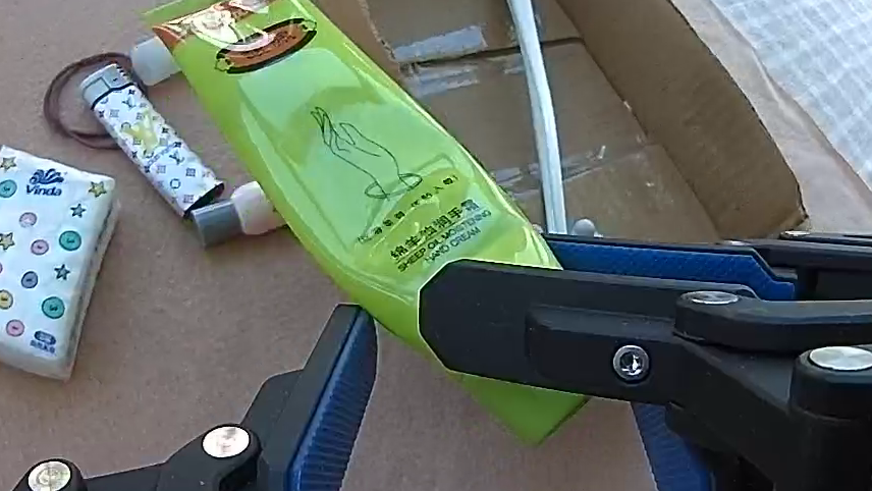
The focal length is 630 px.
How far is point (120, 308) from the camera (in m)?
0.197
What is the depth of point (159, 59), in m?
0.251
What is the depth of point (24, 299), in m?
0.159
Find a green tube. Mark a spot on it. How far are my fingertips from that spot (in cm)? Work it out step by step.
Where the fingertips would meet: pixel (498, 318), depth ≈ 13.1 cm
Green tube: pixel (380, 193), depth ≈ 12.6 cm
Ahead = object depth - fingertip depth = 12.6 - 13.1 = -0.5 cm
Right of the fingertips ≈ -2.4 cm
Down from the fingertips ≈ -2.7 cm
Straight-line distance = √(ahead² + right² + down²) = √((-0.5)² + (-2.4)² + (-2.7)²) = 3.6 cm
